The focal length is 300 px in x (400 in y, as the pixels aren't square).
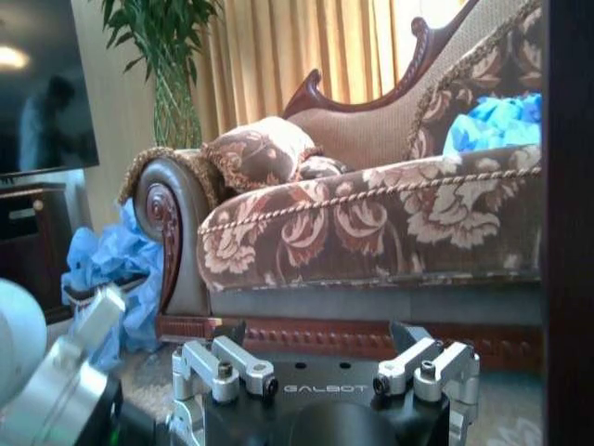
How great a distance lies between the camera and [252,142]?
3.593 ft

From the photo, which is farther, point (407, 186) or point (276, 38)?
point (276, 38)

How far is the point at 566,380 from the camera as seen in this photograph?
15.52 inches

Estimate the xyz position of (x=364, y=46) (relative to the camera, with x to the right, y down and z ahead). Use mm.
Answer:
(474, -1008, 2222)

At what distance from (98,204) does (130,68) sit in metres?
0.882

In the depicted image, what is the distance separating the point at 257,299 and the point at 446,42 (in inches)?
53.52

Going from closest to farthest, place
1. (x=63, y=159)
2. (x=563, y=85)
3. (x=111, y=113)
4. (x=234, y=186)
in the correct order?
(x=563, y=85), (x=234, y=186), (x=63, y=159), (x=111, y=113)

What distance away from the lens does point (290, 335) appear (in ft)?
3.117

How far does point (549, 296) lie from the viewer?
1.287 feet

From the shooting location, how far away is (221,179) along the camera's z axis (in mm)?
1109

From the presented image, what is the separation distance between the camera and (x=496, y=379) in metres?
0.834

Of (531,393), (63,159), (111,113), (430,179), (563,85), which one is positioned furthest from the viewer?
(111,113)

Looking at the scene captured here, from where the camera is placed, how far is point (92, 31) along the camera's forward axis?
2175 millimetres

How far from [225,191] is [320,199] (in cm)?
44.9

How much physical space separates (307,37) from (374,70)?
546 mm

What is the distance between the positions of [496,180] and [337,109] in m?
1.160

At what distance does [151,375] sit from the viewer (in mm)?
1127

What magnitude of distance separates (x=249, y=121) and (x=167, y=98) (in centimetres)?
73.3

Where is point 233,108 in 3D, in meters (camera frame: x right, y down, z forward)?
(-0.596, -0.811, 2.700)

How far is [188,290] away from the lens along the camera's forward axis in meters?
1.074

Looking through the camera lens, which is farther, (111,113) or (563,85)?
(111,113)

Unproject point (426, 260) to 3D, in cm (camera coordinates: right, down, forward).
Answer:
(29.1, 5.4, 69.5)

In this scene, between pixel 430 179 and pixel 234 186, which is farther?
pixel 234 186
